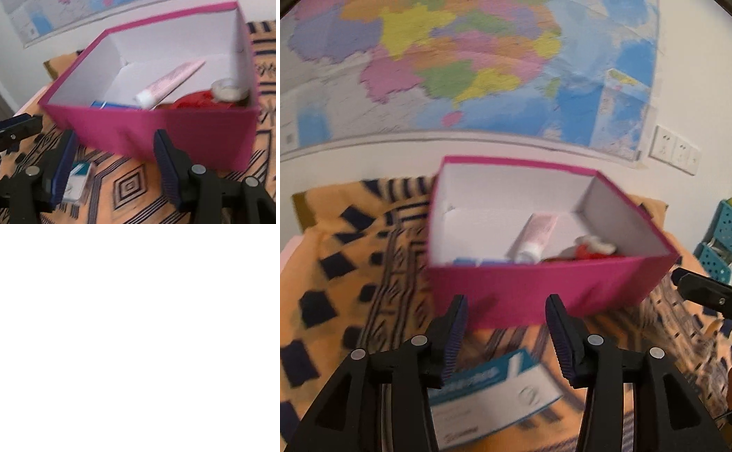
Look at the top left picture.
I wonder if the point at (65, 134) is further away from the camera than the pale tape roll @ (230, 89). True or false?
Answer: False.
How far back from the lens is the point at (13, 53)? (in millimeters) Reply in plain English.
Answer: The point at (13, 53) appears at a camera distance of 763 millimeters.
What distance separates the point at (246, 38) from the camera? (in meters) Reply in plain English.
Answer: In this image, the depth of the point at (246, 38) is roughly 0.199 meters.
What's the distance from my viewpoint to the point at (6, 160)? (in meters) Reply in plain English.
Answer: Relative to the camera, the point at (6, 160) sits at a depth of 0.352 meters.
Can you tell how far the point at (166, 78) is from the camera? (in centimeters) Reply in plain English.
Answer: Measured from the camera, the point at (166, 78) is 31.5 centimeters away.
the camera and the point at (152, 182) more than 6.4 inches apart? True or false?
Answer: True.
